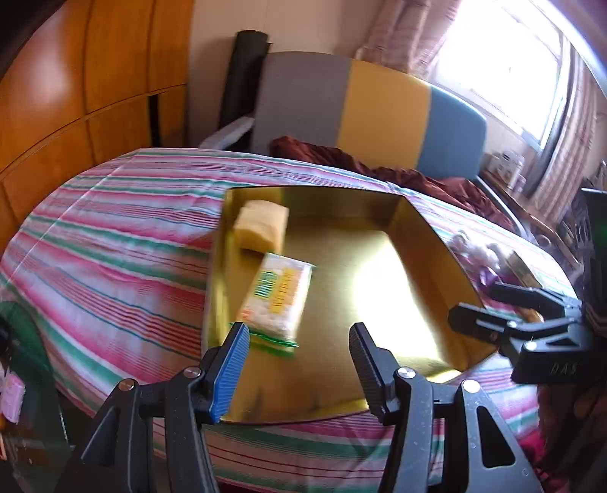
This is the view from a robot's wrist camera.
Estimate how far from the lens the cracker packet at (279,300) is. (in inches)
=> 8.3 inches
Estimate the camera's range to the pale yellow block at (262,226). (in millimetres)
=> 265 millimetres
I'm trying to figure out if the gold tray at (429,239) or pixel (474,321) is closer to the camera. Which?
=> pixel (474,321)
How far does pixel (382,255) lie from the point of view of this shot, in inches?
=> 12.2 inches
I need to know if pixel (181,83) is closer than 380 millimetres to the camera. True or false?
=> false
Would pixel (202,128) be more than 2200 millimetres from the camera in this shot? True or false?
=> false
